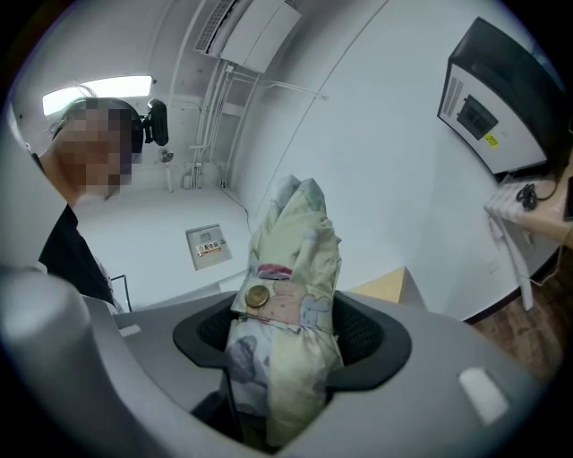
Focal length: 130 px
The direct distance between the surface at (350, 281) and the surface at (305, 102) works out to 160.8 cm.
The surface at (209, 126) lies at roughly 138.0 cm from the camera.
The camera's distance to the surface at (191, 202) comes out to 171.5 cm.
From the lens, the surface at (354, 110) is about 70.9 cm away.
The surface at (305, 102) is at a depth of 95.1 cm.
